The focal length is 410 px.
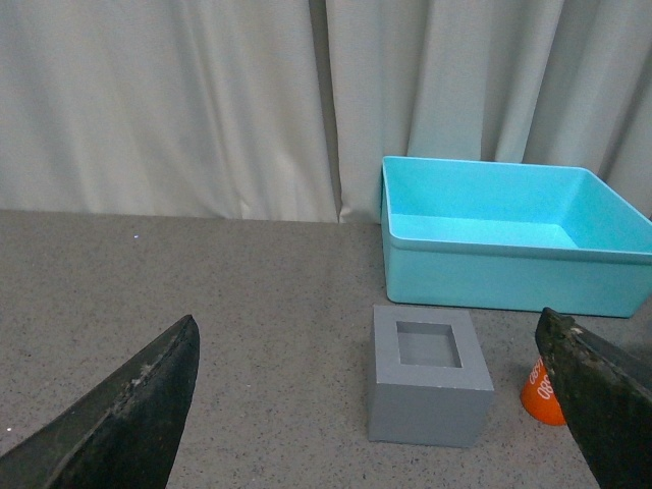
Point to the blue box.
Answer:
(509,239)

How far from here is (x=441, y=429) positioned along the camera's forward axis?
338 mm

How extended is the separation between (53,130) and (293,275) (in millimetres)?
428

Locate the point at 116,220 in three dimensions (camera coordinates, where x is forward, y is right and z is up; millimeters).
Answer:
(665, -343, 50)

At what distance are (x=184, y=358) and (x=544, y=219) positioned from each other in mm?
709

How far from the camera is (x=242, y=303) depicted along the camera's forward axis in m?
0.502

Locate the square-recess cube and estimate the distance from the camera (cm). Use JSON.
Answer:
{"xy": [426, 375], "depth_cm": 31.9}

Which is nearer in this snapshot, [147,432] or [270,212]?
[147,432]

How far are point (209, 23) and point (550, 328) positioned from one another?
0.562 m

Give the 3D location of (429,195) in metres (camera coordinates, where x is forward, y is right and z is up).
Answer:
(0.655, 0.168, 0.090)

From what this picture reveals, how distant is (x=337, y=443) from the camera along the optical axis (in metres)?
0.353

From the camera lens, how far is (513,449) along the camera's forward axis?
1.154ft

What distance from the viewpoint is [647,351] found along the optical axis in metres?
0.450

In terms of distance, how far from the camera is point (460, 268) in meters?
0.459

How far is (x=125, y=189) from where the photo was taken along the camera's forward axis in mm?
655

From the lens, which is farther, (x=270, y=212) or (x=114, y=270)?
(x=270, y=212)

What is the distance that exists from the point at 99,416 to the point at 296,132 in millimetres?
563

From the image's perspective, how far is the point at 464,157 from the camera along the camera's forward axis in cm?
62.3

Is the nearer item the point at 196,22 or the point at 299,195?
the point at 196,22
